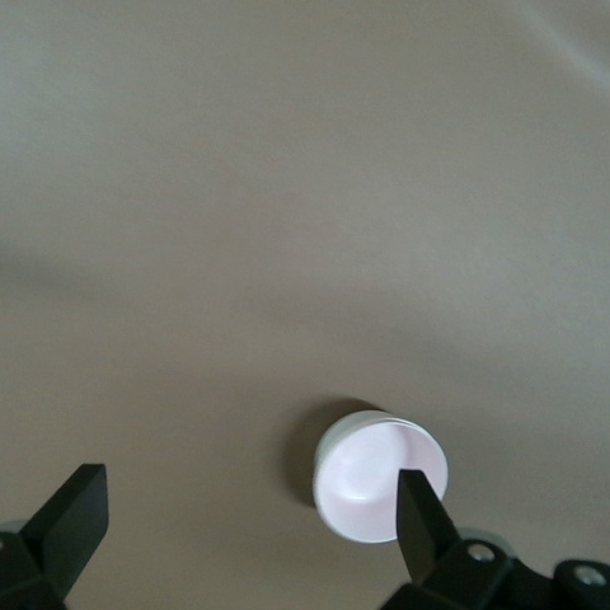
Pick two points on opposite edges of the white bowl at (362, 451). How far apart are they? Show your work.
True size: about 11.9 cm
Opposite edges: (323, 518), (423, 428)
Size in pixels = sqrt((423 - 323)^2 + (518 - 428)^2) = 135 px
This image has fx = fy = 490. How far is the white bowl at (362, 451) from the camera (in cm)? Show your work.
Depth = focal length * true size / size in pixels = 490 * 11.9 / 135 = 43.2 cm
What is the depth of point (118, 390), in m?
0.428
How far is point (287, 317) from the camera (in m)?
0.438
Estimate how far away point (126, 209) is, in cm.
39.8
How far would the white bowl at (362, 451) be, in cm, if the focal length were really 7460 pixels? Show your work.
Depth = focal length * true size / size in pixels = 7460 * 11.9 / 135 = 657.6 cm
